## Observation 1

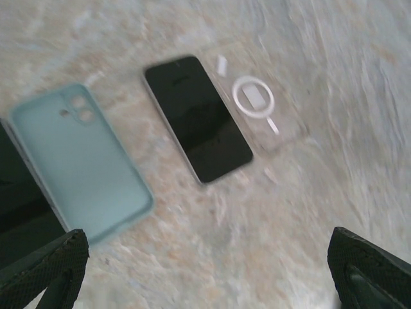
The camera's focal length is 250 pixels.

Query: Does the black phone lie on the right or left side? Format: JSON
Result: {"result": "left"}
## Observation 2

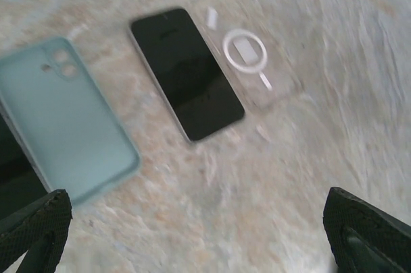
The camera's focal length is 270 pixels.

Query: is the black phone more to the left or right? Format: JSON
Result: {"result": "left"}
